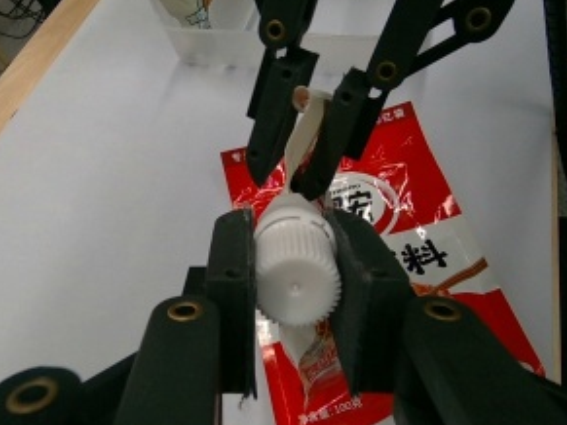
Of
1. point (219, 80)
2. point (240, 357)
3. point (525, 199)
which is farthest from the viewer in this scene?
point (219, 80)

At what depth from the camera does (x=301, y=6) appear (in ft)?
0.396

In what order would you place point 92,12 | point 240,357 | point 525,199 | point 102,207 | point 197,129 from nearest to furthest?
point 240,357 < point 525,199 < point 102,207 < point 197,129 < point 92,12

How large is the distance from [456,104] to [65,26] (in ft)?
1.579

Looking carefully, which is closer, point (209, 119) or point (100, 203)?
point (100, 203)

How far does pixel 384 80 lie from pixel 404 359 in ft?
0.264

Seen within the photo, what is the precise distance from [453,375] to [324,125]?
88mm

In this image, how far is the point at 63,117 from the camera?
0.410 m

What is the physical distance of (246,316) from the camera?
76 mm

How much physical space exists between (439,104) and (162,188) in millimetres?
242

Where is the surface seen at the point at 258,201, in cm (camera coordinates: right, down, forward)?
(-2.0, -0.8, 32.8)

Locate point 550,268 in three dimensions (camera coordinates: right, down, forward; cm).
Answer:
(17.0, 3.6, 28.4)

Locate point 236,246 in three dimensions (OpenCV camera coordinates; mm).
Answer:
(-10, 7, 87)

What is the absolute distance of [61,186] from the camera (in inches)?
14.35

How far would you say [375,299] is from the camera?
7.4 cm

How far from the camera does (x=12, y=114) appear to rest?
1.481ft

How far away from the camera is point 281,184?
13.06 inches

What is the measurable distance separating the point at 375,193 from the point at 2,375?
301 millimetres

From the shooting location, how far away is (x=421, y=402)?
0.068m

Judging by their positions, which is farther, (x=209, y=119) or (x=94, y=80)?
(x=94, y=80)

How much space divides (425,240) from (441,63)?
181 mm

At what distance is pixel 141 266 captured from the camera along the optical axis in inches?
12.42

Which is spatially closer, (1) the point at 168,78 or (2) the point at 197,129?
(2) the point at 197,129
